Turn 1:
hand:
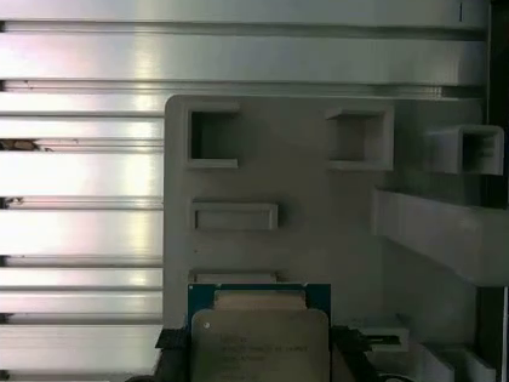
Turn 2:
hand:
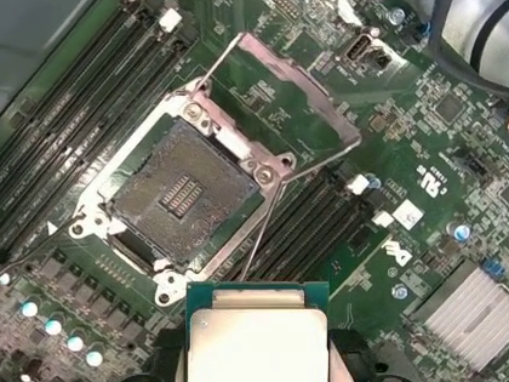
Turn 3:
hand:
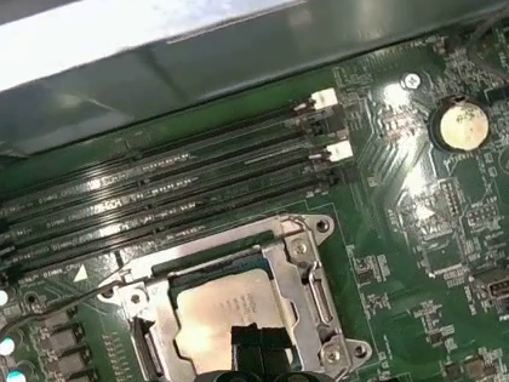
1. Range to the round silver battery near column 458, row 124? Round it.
Measured from the camera, the round silver battery near column 458, row 124 is 20 centimetres away.
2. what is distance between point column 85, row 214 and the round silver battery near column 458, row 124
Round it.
The Euclidean distance from point column 85, row 214 to the round silver battery near column 458, row 124 measures 16 centimetres.
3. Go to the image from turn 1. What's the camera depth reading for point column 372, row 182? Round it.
The z-distance from the camera to point column 372, row 182 is 33 centimetres.
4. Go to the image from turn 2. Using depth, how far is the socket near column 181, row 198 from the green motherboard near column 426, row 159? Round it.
Measured point to point, the socket near column 181, row 198 and the green motherboard near column 426, row 159 are 13 centimetres apart.
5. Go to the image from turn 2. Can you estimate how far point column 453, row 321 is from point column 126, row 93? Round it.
Going straight from point column 126, row 93 to point column 453, row 321 covers 20 centimetres.
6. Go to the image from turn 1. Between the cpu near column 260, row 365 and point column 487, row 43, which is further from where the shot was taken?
Of point column 487, row 43 and the cpu near column 260, row 365, the more remote from the camera is point column 487, row 43.
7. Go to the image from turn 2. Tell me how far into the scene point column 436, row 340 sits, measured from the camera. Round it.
Point column 436, row 340 has a depth from the camera of 27 centimetres.
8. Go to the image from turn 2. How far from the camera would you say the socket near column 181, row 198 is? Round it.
The distance between the lens and the socket near column 181, row 198 is 24 centimetres.
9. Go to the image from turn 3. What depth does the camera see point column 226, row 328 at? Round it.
From where the picture was taken, point column 226, row 328 is about 20 centimetres away.
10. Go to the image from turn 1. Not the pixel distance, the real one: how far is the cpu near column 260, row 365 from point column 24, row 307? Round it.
Taking depth into account, the cpu near column 260, row 365 and point column 24, row 307 are 24 centimetres apart.
